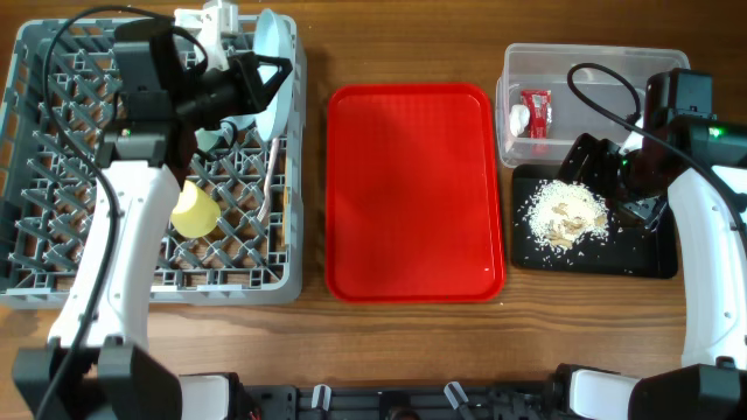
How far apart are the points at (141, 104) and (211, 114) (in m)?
0.083
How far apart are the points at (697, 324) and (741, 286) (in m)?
0.045
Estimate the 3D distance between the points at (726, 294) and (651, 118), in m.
0.230
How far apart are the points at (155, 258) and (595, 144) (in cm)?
53.8
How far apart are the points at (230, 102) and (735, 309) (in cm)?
53.4
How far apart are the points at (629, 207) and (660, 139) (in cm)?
16.9
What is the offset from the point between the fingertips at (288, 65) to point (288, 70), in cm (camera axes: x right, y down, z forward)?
0.1, 0.7, -0.5
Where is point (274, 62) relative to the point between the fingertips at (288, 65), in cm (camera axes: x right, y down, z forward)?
-1.4, 0.2, -2.5
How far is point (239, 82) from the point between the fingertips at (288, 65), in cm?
10.5
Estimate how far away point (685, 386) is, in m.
0.405
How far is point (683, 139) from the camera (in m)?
0.491
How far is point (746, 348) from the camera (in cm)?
40.2
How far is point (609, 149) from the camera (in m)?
0.664
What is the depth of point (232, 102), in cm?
62.2
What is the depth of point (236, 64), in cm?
60.4
